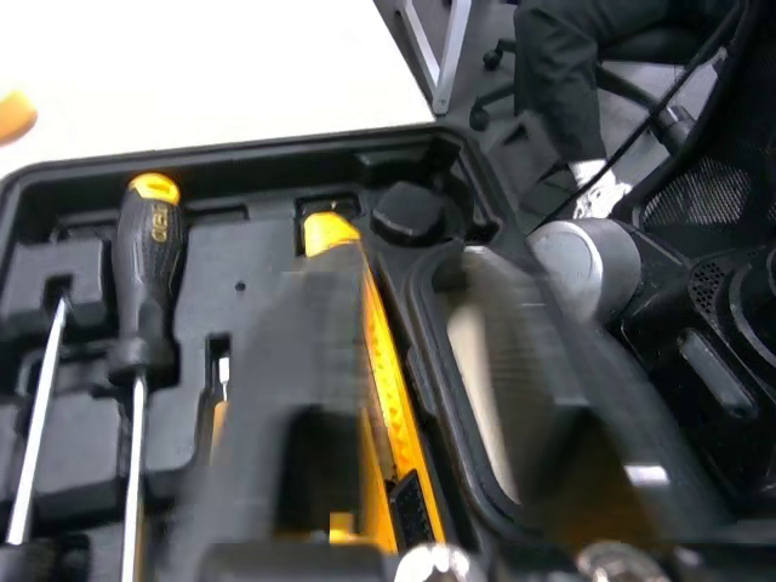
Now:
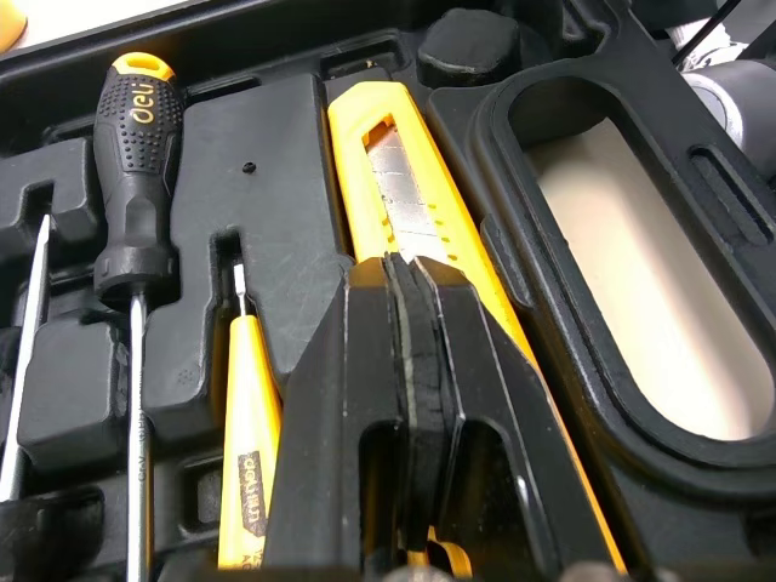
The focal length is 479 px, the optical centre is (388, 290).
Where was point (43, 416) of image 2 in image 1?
[54, 473]
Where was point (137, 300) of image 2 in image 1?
[140, 381]
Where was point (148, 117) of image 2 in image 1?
[163, 237]
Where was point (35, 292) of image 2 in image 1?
[49, 368]
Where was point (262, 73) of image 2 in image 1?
[249, 201]
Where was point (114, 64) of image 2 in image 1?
[135, 185]
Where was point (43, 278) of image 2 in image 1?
[56, 356]
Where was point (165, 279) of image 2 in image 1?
[166, 367]
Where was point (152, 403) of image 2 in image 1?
[151, 466]
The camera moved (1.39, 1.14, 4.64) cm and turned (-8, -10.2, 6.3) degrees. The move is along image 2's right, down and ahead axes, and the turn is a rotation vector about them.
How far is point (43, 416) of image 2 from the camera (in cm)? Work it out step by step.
In image 1: (54, 473)
Lens distortion: small
With the camera's turn undone = (54, 473) rotated by (8, 10.2, -6.3) degrees = (194, 413)
Disparity in x = 194 - 43 = 151 px
Pixels from centre = 194 - 388 = -194 px
Depth = (focal length × move right - pixels from centre × move ahead) / disparity = (479 × 1.39 - (-194) × 4.64) / 151 = (665.81 - (-900.16)) / 151 = 1565.97 / 151 = 10.4 cm
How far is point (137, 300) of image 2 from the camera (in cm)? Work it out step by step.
In image 1: (140, 381)
Lens distortion: small
With the camera's turn undone = (140, 381) rotated by (8, 10.2, -6.3) degrees = (250, 329)
Disparity in x = 250 - 137 = 113 px
Pixels from centre = 250 - 388 = -138 px
Depth = (focal length × move right - pixels from centre × move ahead) / disparity = (479 × 1.39 - (-138) × 4.64) / 113 = (665.81 - (-640.32)) / 113 = 1306.13 / 113 = 11.6 cm
